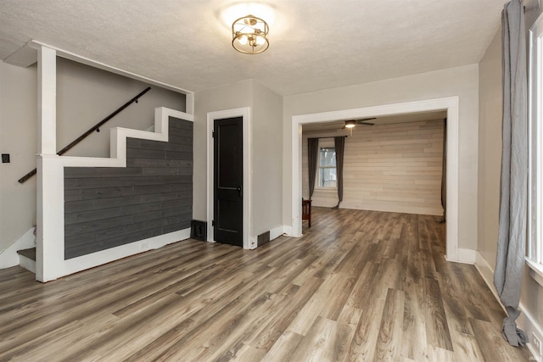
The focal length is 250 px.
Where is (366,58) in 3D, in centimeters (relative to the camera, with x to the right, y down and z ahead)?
(121, -155, 310)

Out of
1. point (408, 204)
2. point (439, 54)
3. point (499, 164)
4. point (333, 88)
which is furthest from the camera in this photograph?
point (408, 204)

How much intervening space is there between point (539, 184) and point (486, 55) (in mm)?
2054

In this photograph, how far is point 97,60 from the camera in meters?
3.18

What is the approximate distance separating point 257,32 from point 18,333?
10.3 ft

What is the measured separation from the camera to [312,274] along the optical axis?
3008mm

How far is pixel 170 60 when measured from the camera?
3.21m

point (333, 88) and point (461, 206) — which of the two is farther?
point (333, 88)

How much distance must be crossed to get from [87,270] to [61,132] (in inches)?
82.8

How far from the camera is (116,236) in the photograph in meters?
3.46

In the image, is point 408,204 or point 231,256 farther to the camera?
point 408,204

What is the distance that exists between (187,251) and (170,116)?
2273 mm

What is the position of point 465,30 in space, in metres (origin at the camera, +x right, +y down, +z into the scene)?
(1.97, -1.53, 2.49)

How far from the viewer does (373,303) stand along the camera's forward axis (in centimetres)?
232

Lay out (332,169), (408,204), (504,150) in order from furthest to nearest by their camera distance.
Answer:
(332,169) → (408,204) → (504,150)

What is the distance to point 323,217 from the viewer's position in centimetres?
682

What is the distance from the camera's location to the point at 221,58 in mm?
3121

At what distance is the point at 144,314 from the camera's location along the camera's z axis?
7.06 feet

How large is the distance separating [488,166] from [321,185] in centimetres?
620

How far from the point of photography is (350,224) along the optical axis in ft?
19.3

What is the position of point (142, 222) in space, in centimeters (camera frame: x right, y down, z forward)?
(-200, 64, 379)

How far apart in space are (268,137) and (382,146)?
15.8 ft

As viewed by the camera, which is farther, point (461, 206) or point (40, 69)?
point (461, 206)
